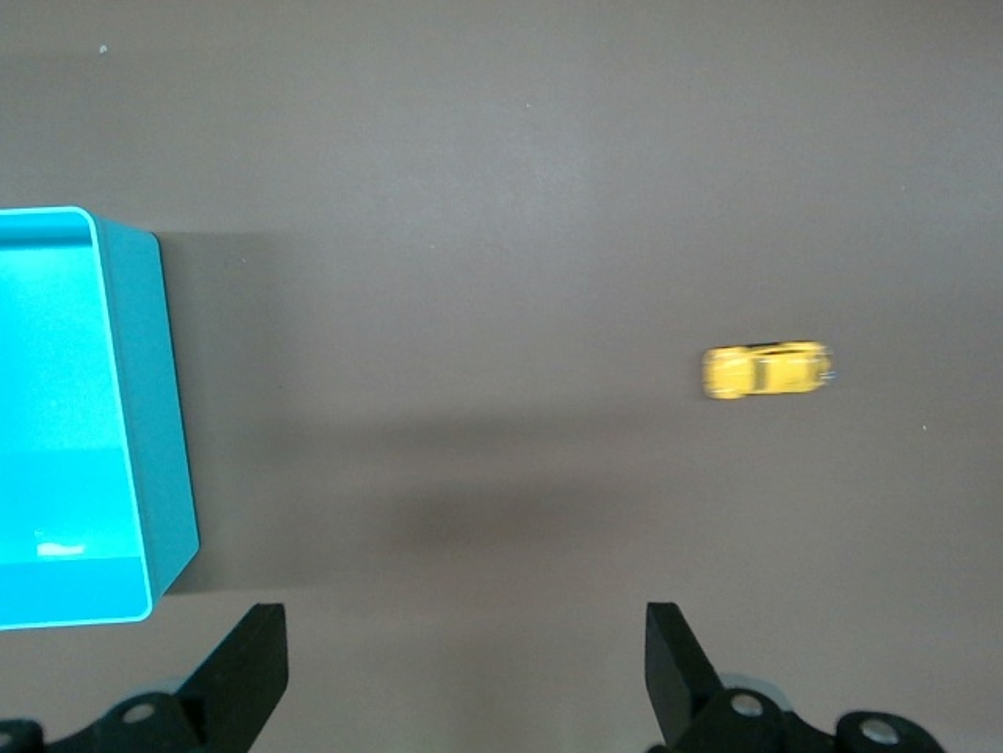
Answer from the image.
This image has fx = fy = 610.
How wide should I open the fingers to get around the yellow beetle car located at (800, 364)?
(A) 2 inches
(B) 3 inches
(A)
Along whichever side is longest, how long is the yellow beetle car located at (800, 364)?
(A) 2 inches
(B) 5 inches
(B)
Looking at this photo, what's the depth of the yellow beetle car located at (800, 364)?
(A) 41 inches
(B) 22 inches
(B)
